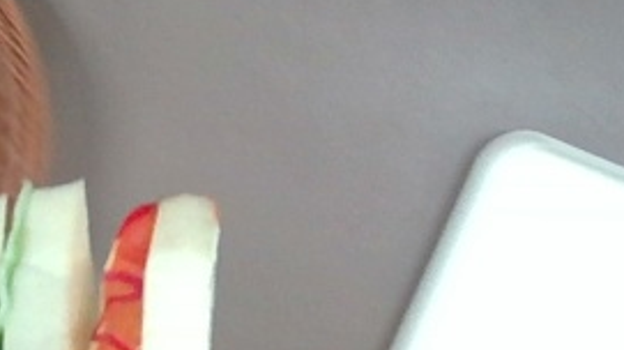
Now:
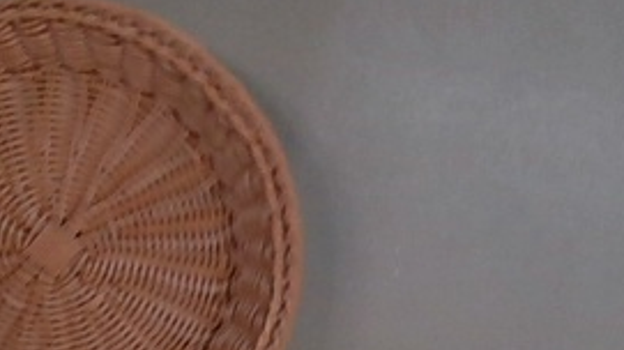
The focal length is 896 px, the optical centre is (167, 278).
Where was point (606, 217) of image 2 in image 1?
[348, 101]
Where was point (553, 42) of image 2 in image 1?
out of view
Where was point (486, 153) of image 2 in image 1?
[236, 37]
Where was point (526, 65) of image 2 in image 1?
out of view
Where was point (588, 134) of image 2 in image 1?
[330, 21]
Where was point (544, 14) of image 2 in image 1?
out of view
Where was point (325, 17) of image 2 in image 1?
out of view
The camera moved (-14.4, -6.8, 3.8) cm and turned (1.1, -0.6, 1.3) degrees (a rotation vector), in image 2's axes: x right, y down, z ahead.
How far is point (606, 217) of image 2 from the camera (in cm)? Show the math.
Match in image 1: (348, 101)
Lens distortion: small
With the camera's turn undone = (348, 101) rotated by (-1.1, 0.6, -1.3) degrees = (353, 114)
Shift in x = 353 - 606 = -253 px
Pixels from centre = 353 - 167 = 186 px
Depth = (focal length * move right - pixels from centre * move ahead) / shift = (896 * (-14.4) - 186 * 3.8) / (-253) = (-12902.4 - 706.8) / (-253) = -13609.2 / (-253) = 53.8 cm
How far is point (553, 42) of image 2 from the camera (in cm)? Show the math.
Match in image 1: out of view, so can't triangulate
Depth by eye ~ 52.2 cm
